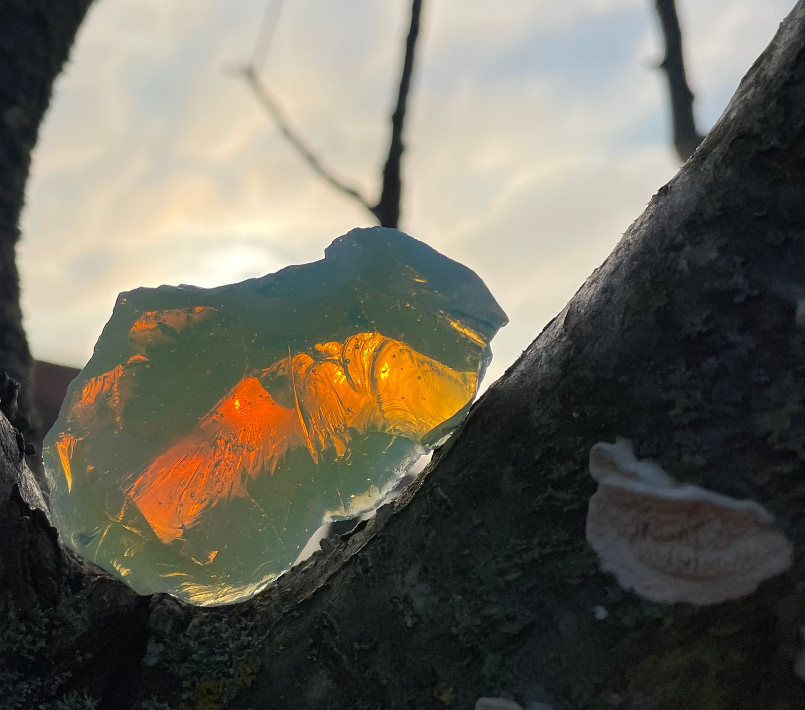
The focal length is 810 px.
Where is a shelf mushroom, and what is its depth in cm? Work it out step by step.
Location: (678, 534)
Edge pixels: (593, 495), (774, 575)
Size in pixels = √((774 − 593)² + (575 − 495)²) = 198 px
Actual size ≈ 3.4 cm
Depth = focal length × actual size / size in pixels = 810 × 3.4 / 198 = 13.9 cm
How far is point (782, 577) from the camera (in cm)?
13.7
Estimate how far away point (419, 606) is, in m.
0.16
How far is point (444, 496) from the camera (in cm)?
16.2
